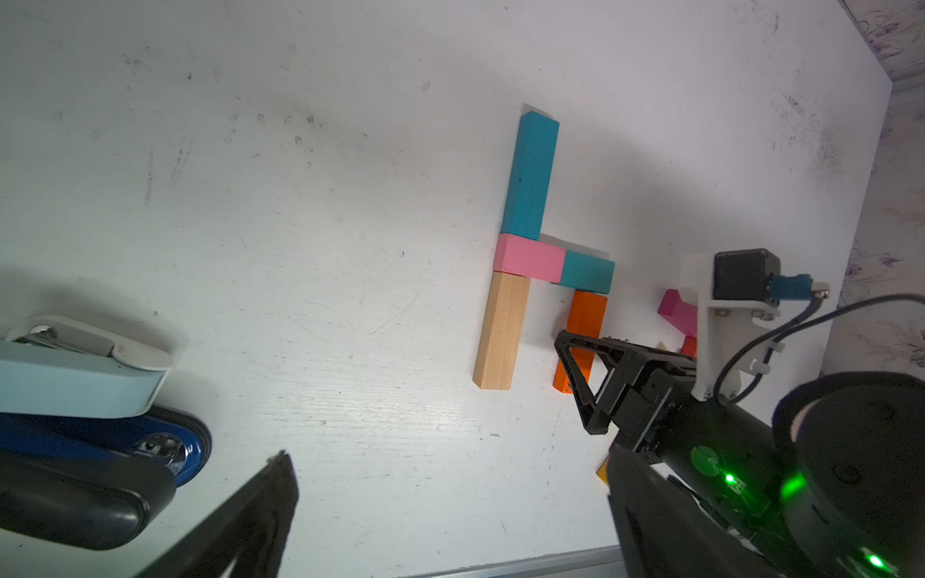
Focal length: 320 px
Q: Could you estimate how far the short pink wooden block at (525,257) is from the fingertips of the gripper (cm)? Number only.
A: 18.9
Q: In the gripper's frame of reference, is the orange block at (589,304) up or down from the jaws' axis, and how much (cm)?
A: 6.1 down
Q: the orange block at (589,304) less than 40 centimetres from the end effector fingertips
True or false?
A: True
